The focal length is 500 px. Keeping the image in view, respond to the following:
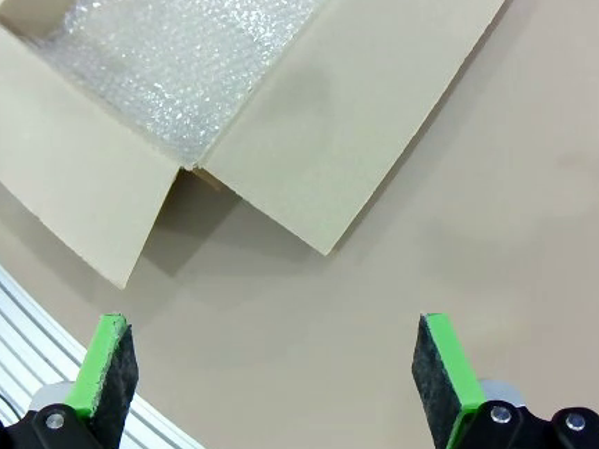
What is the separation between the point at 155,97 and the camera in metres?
0.44

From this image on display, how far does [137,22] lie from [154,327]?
0.29m

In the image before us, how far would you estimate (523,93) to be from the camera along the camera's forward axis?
417mm

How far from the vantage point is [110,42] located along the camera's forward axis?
44.9 centimetres

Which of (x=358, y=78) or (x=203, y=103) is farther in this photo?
(x=203, y=103)

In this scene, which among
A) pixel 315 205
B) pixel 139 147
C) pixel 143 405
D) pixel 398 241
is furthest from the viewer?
pixel 143 405

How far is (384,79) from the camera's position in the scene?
0.37 metres

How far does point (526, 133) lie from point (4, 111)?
1.556 feet

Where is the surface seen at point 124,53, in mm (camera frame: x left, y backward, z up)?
(171, -447, 165)

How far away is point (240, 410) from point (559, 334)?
0.29 meters

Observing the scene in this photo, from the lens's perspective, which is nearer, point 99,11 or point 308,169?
point 308,169

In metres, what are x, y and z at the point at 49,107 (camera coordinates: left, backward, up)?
(0.203, -0.364, 0.093)

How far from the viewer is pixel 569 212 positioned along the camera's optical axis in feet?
1.32

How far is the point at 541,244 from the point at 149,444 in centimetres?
49.4

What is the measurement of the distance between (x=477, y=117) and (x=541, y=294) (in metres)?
0.17

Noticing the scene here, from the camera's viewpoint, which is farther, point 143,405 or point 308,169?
point 143,405

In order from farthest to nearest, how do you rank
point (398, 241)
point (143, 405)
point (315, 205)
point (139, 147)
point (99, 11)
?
point (143, 405)
point (99, 11)
point (398, 241)
point (315, 205)
point (139, 147)

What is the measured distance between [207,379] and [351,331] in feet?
0.43

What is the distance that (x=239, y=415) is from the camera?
415 millimetres

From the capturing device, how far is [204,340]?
42.4 centimetres

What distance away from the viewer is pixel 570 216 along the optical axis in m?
0.40

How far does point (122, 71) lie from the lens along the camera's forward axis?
444 millimetres

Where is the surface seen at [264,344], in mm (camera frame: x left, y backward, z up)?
(30, -419, -102)
